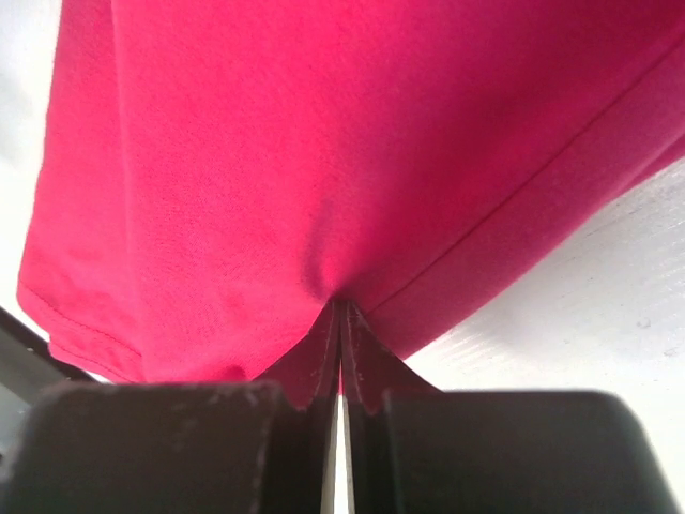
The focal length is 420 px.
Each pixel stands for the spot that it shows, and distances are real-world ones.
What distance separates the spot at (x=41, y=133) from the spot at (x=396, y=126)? 15.2 cm
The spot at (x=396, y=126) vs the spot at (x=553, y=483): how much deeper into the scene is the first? 7.9 cm
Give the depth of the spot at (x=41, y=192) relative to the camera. 18.2 cm
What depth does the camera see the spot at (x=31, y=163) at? 18.4 cm
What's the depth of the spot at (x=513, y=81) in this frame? 9.5 cm
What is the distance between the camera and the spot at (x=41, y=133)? 17.0 cm
